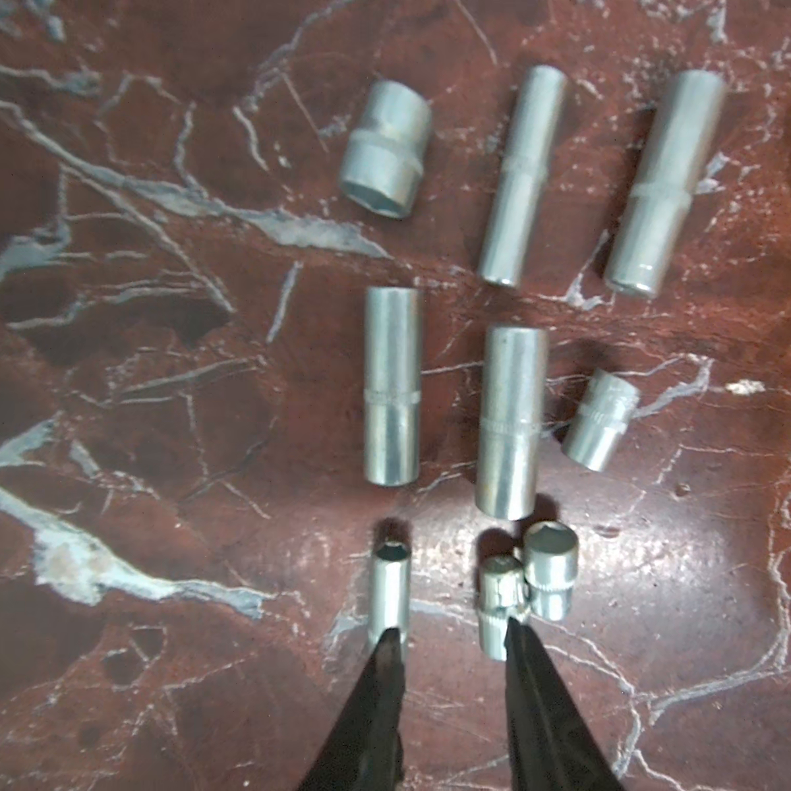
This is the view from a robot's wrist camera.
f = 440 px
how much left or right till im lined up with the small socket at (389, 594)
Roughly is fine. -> Around 0.02 metres left.
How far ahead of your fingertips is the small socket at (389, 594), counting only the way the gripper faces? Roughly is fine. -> 0.03 metres.
